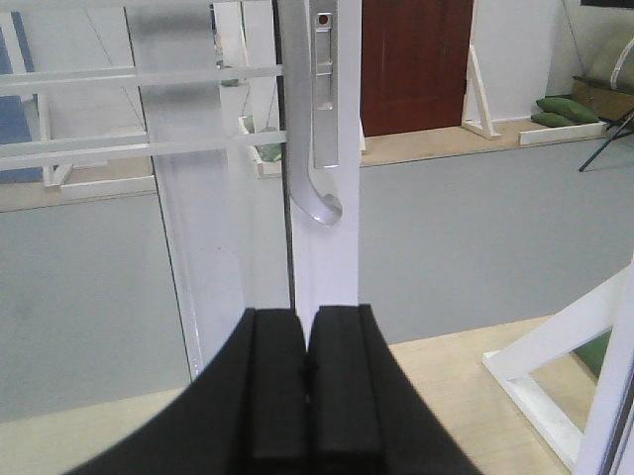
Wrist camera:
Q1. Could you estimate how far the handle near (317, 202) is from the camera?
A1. 48.3 cm.

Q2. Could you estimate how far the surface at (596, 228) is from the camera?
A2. 206.0 cm.

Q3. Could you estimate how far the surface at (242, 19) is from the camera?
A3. 44.9 cm.

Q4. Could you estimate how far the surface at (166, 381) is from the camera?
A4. 136.2 cm.

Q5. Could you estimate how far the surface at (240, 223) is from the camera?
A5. 54.0 cm.

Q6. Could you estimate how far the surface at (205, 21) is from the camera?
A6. 44.5 cm.

